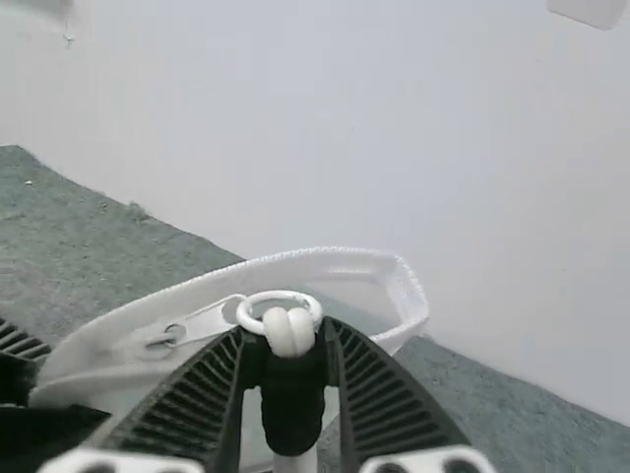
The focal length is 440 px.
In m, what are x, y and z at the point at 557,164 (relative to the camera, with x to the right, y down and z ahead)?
(0.207, -0.065, 0.398)

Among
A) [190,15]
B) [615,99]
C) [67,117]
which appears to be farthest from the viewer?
[67,117]

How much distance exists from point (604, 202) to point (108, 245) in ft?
1.64

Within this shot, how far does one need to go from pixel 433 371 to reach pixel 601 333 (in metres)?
0.16

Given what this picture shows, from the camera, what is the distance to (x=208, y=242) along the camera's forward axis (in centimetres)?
55.5

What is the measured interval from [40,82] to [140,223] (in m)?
0.24

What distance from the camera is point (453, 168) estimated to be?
1.414 ft

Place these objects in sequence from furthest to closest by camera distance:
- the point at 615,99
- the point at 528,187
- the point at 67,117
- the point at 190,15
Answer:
the point at 67,117
the point at 190,15
the point at 528,187
the point at 615,99

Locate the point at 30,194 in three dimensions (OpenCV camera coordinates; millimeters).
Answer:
(-368, -53, 554)

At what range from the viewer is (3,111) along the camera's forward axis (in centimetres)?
63.5

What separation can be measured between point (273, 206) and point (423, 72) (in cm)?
21.7

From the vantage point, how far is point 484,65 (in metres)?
0.40

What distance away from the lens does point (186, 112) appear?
52.5 centimetres

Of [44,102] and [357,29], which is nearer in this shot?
[357,29]

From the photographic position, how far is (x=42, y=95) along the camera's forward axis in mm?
599

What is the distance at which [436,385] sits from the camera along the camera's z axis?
1.379 feet

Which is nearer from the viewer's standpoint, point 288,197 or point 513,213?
point 513,213

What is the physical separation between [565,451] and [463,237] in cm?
20.7

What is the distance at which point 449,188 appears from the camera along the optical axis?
438 millimetres

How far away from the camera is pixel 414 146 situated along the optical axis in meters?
0.44

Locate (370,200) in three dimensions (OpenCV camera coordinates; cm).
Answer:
(4.8, -3.9, 47.0)

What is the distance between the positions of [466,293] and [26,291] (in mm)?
421

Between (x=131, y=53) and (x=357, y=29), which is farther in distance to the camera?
(x=131, y=53)
